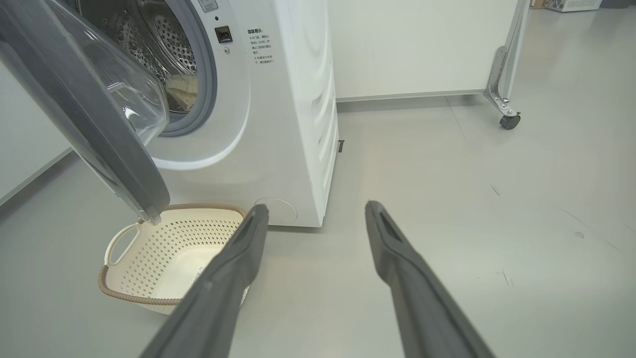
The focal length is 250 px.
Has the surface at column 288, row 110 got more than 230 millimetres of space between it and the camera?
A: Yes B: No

A

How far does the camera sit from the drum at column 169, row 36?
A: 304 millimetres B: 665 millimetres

B

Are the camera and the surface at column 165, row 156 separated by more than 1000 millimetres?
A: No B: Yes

A

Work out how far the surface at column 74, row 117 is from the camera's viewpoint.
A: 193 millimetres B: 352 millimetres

A

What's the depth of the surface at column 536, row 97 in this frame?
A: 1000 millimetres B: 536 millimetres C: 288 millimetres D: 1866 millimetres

A

